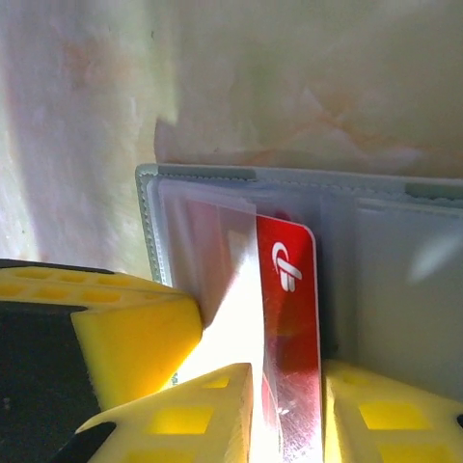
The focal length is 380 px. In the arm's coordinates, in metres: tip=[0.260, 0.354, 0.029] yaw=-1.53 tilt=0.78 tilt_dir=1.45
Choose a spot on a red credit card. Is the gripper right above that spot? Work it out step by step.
Red credit card: pixel (295, 300)
Spot straight below the gripper: (292, 374)
Offset right in the picture ~ 0.002 m
Offset up in the picture ~ 0.022 m
Picture right, in the arm's axes = (cos(yaw), sin(yaw)) = (cos(-1.53), sin(-1.53)) = (0.041, -0.999)
Picture up, in the arm's axes = (-sin(yaw), cos(yaw)) = (0.999, 0.041)
Move = offset right * picture right + offset up * picture up = 0.002 * (0.041, -0.999) + 0.022 * (0.999, 0.041) = (0.022, -0.001) m
Goal = tip + move = (0.260, 0.354) + (0.022, -0.001) = (0.282, 0.353) m
Distance to move = sqrt(0.022**2 + (-0.001)**2) = 0.022 m
Lined up (within 0.02 m)? 0.022 >= 0.02, so no
